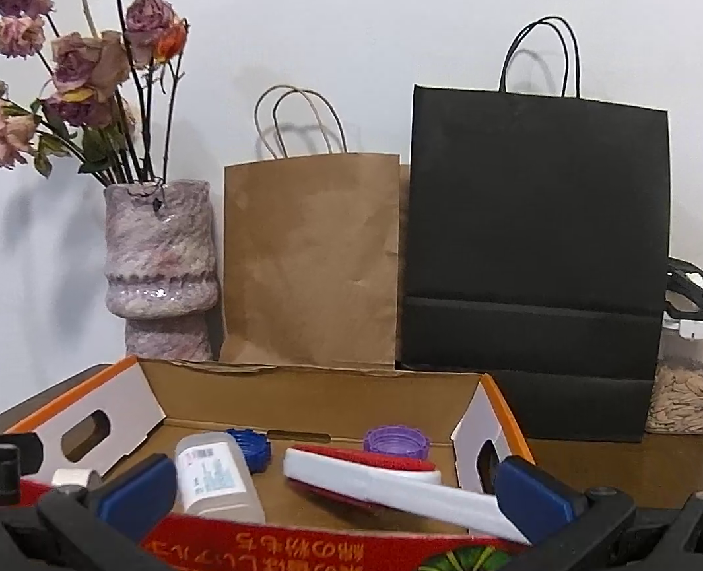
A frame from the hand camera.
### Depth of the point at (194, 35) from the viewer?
56.8 centimeters, roughly.

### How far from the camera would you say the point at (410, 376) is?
Estimated at 41.3 centimeters.

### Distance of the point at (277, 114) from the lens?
That's 56.3 centimeters.

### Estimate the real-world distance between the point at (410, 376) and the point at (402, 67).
Approximately 35.2 centimeters.

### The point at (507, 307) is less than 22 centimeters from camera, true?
nope

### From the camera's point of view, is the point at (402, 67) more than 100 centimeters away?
nope

